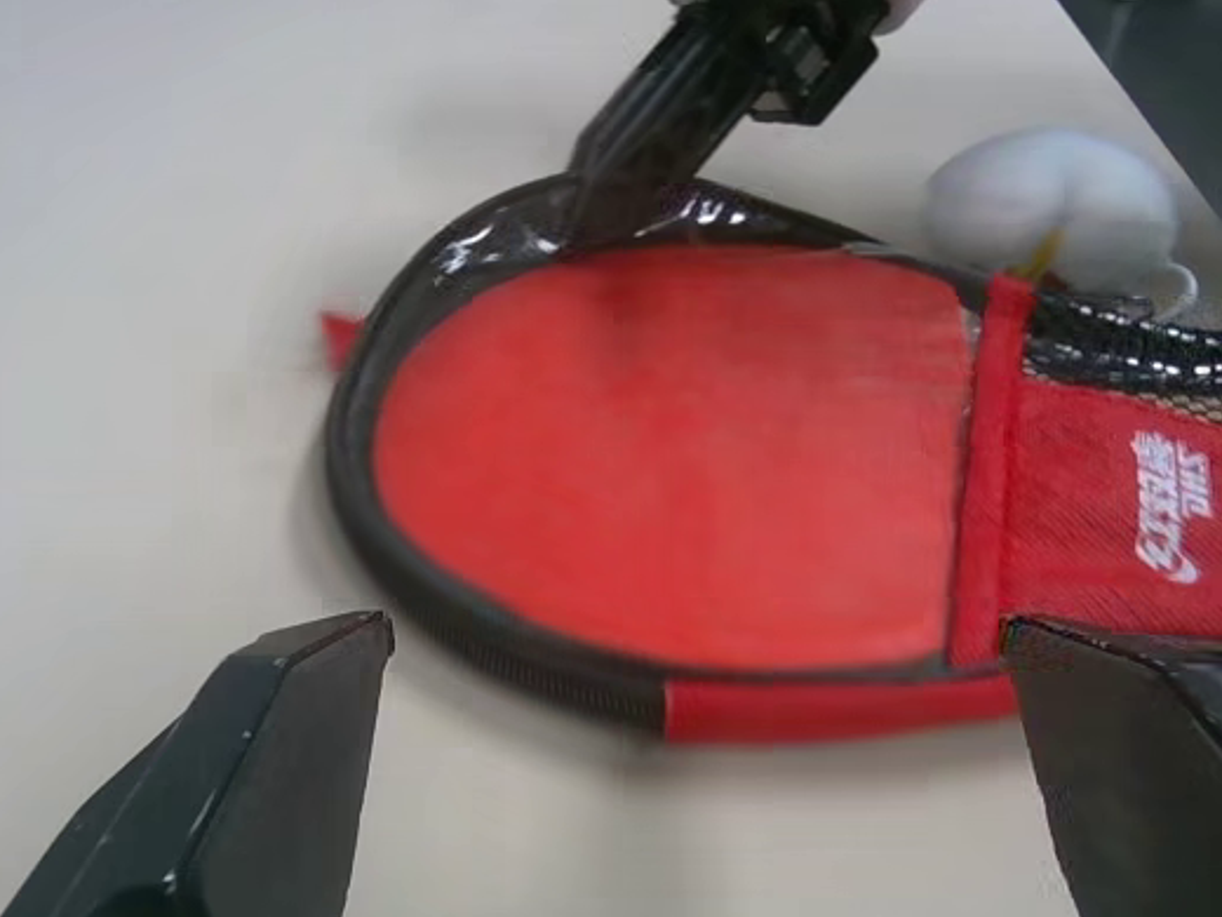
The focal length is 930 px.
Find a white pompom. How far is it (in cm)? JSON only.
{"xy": [1105, 196], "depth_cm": 26.1}
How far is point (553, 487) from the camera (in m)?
0.205
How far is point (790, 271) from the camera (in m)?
0.250
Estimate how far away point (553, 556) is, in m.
0.192
